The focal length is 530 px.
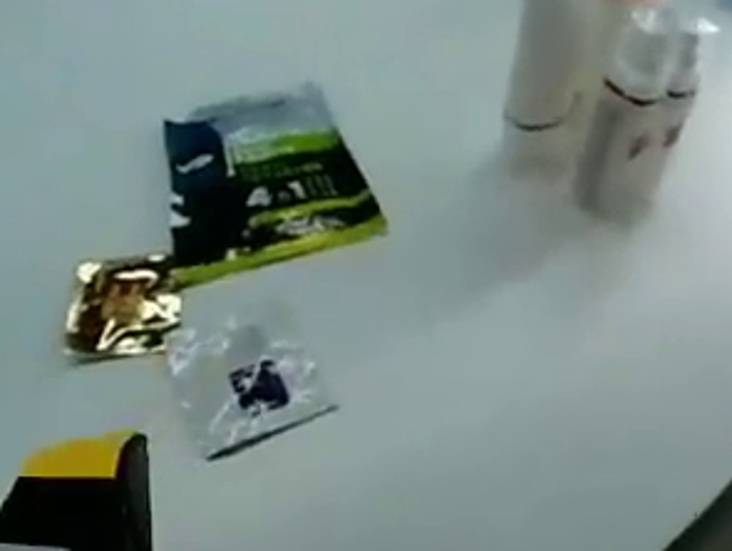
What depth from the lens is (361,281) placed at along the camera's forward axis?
0.857 feet

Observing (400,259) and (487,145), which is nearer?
(400,259)

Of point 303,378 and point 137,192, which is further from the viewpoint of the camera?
point 137,192

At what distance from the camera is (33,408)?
211mm

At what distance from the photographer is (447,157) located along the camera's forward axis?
322mm

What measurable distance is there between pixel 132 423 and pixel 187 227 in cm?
11.7

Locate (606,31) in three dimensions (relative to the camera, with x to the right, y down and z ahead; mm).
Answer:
(135, -137, 251)

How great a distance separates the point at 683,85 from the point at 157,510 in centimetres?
32.4

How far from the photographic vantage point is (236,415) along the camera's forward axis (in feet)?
0.706

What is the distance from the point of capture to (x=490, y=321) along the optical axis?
0.806 ft

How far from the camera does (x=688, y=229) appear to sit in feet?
0.927

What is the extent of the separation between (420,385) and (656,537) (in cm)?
12.3

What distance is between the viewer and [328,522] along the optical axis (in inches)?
7.40

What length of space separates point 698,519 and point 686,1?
71.4 centimetres

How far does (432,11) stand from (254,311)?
37.8 centimetres

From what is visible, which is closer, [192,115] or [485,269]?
[485,269]

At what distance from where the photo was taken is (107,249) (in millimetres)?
273

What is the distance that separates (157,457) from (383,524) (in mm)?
97

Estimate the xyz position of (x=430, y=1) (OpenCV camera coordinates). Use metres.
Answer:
(0.063, -0.285, 0.492)

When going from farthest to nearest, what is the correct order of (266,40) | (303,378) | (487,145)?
(266,40) → (487,145) → (303,378)

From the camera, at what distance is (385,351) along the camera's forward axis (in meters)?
0.237

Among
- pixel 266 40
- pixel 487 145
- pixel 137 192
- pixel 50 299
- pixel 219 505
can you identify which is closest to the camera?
pixel 219 505

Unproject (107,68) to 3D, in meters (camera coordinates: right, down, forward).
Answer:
(-0.240, -0.177, 0.408)
